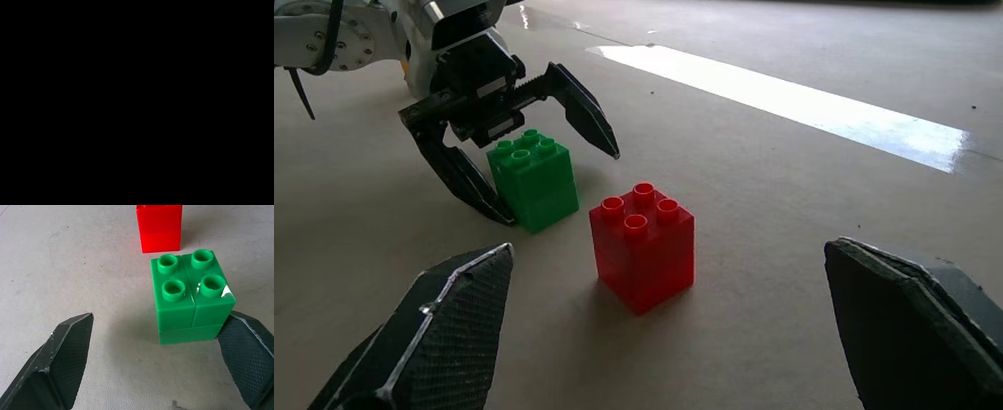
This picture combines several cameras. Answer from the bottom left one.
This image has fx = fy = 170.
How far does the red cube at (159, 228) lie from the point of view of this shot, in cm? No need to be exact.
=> It's roughly 12 cm from the lens.
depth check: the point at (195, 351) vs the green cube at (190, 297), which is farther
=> My answer is the point at (195, 351).
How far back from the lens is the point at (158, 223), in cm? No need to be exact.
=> Approximately 12 cm.
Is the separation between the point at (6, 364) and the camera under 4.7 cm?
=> no
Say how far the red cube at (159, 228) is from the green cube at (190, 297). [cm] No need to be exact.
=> 7 cm
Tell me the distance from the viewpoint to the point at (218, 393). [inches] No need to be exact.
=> 3 in, roughly.
